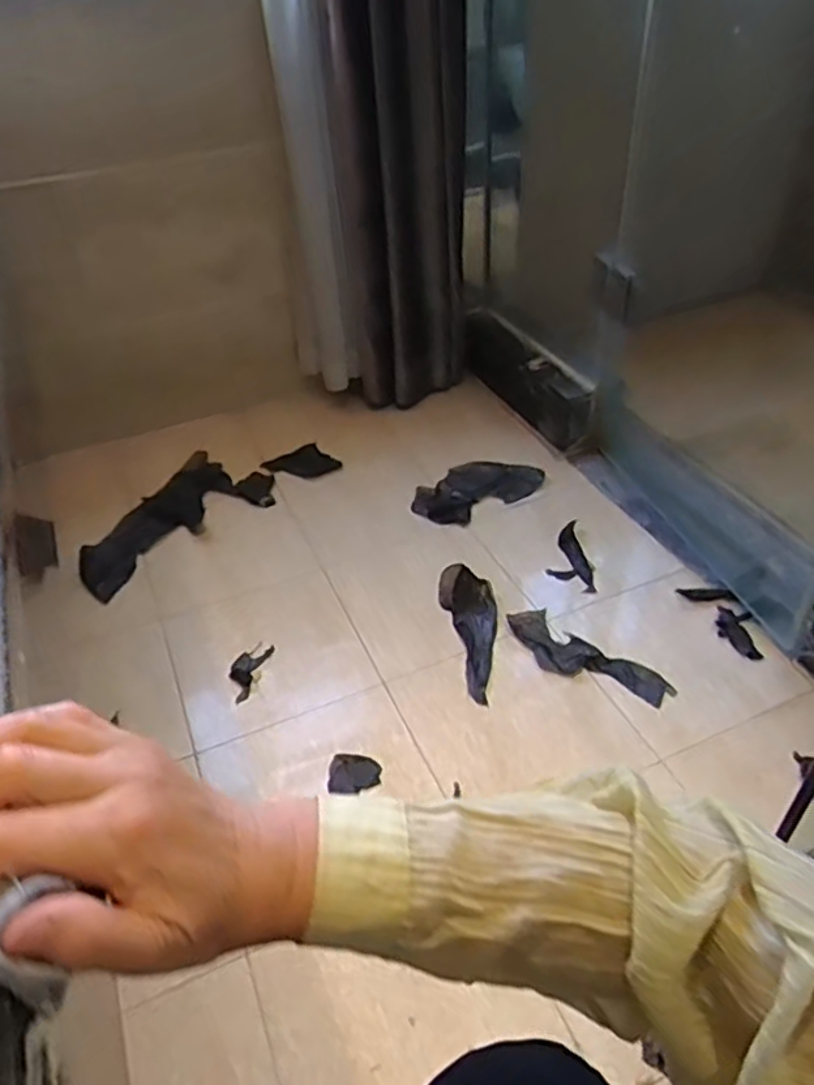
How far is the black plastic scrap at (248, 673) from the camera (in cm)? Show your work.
Endpoints: (270, 645), (237, 704)
Physical size ≈ 10.4 cm
Apparent size = √((270 − 237)² + (704 − 645)²) = 68 px
Focal length ≈ 740 px
Depth = focal length × physical size ÷ apparent size = 740 × 10.4 ÷ 68 = 113.2 cm
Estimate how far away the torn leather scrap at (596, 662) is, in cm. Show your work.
Endpoints: (506, 618), (662, 704)
Physical size ≈ 27.3 cm
Apparent size = √((662 − 506)² + (704 − 618)²) = 178 px
Depth = focal length × physical size ÷ apparent size = 740 × 27.3 ÷ 178 = 113.5 cm
